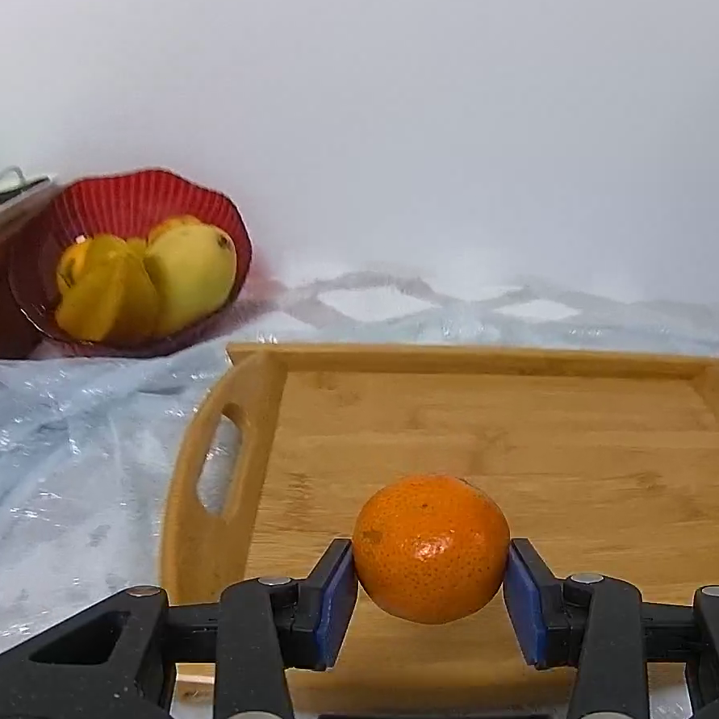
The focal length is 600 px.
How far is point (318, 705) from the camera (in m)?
0.20
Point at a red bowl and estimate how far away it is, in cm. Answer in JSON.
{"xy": [121, 206], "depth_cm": 50.4}
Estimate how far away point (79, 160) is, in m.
0.54
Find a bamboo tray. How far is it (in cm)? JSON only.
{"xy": [632, 468], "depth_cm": 34.2}
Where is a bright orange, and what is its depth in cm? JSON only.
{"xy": [430, 541], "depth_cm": 13.0}
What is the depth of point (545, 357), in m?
0.42
